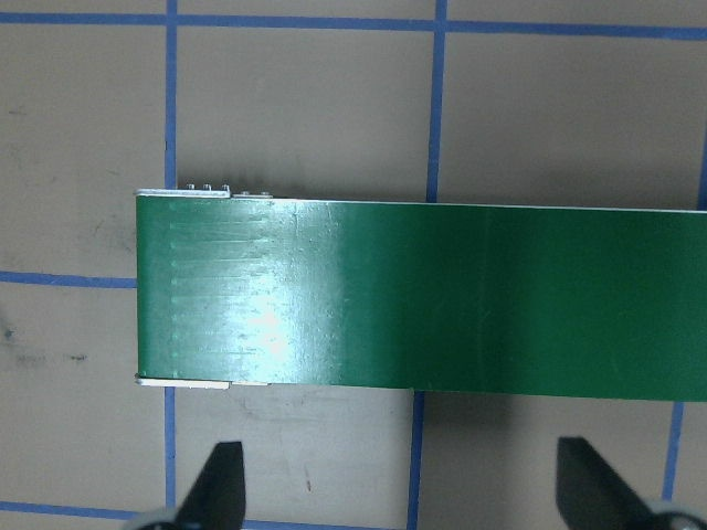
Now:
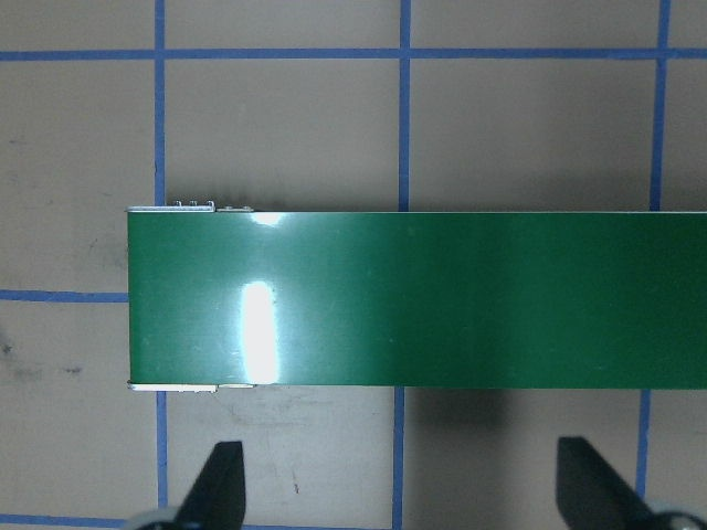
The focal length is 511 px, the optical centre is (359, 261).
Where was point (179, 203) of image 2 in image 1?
[192, 187]
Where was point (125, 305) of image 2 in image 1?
[133, 291]
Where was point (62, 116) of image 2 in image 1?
[65, 86]
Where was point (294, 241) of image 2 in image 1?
[315, 231]
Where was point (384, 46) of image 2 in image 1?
[418, 18]
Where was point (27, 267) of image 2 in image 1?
[28, 248]
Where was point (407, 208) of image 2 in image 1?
[435, 196]
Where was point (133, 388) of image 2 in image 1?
[140, 382]
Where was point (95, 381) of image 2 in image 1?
[100, 369]
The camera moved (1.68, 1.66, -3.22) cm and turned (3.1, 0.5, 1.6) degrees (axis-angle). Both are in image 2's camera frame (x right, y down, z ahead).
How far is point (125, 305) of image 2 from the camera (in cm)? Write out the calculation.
Match in image 1: (133, 291)
Lens distortion: small
With the camera's turn undone = (133, 291) rotated by (-3.1, -0.5, -1.6) degrees = (128, 325)
Parallax in y = 325 − 305 = 20 px
Pixels from centre = 325 − 261 = 64 px
Depth = (focal length × move down − pixels from centre × move ahead) ÷ parallax = (511 × 1.66 − 64 × (-3.22)) ÷ 20 = (848.26 − (-206.08)) ÷ 20 = 1054.34 ÷ 20 = 52.7 cm
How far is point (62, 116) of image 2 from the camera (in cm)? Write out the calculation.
Match in image 1: (65, 86)
Lens distortion: small
With the camera's turn undone = (65, 86) rotated by (-3.1, -0.5, -1.6) degrees = (60, 124)
Parallax in y = 124 − 116 = 8 px, too small to triangulate
Estimated depth ≈ 51.0 cm
